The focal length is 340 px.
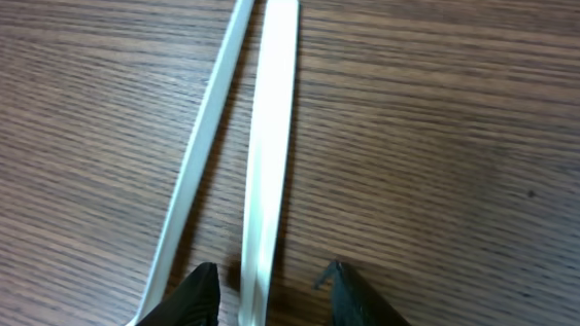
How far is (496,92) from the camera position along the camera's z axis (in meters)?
0.09

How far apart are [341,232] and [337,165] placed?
0.02 m

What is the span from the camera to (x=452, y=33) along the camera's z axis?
3.71 inches

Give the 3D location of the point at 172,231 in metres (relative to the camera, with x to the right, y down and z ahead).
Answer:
(-0.037, 0.022, 0.105)

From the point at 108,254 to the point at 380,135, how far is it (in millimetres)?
95

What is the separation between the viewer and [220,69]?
10.1cm

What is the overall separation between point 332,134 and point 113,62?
75 millimetres

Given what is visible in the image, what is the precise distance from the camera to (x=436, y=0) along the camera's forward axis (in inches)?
3.73

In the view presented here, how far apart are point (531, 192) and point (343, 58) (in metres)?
0.06

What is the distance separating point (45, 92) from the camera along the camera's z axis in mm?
111

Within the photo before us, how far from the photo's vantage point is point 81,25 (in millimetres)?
109

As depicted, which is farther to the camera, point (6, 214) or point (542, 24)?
point (6, 214)

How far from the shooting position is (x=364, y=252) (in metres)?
0.10

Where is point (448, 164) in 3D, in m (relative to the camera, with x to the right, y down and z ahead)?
(0.045, 0.000, 0.095)

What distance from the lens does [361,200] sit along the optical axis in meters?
0.10

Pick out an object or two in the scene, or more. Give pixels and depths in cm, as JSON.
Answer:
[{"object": "thinner white handle", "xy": [206, 108], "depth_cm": 10.2}, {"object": "flat white utensil handle", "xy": [273, 108], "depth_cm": 9.9}]

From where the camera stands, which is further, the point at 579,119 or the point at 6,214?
the point at 6,214
